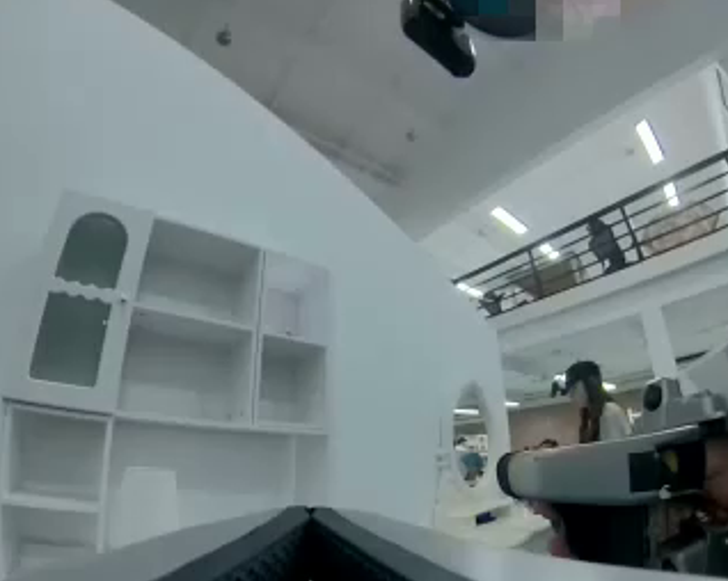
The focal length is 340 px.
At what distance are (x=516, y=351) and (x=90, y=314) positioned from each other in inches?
173.99

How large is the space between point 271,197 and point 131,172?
659 millimetres

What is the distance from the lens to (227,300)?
1291 millimetres

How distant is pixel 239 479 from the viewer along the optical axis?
1053 mm

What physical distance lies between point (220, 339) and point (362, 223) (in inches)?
46.01

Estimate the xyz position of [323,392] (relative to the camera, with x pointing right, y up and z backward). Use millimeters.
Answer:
(-135, -356, -1166)

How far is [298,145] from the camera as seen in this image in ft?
6.452

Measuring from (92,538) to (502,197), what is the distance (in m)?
6.140

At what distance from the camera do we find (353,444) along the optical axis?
1.399 m

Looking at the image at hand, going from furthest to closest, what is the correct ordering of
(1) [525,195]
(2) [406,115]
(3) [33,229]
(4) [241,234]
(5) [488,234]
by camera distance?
(5) [488,234]
(1) [525,195]
(2) [406,115]
(4) [241,234]
(3) [33,229]

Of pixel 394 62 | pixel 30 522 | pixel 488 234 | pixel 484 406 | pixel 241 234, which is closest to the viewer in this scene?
pixel 30 522

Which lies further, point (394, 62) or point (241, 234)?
point (394, 62)

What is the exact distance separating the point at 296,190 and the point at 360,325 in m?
0.783

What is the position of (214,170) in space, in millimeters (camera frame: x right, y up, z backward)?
(-684, 584, -1505)

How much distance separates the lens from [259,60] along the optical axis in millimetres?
3974

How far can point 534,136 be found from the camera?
4610 mm

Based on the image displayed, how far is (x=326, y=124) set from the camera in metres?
4.837

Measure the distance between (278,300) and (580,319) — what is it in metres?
3.405

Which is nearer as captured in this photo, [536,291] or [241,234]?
[241,234]

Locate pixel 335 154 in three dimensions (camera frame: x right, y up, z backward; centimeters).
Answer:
(-38.2, 201.5, -500.4)

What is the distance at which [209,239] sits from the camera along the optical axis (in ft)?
3.653

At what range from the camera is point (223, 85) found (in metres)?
1.795
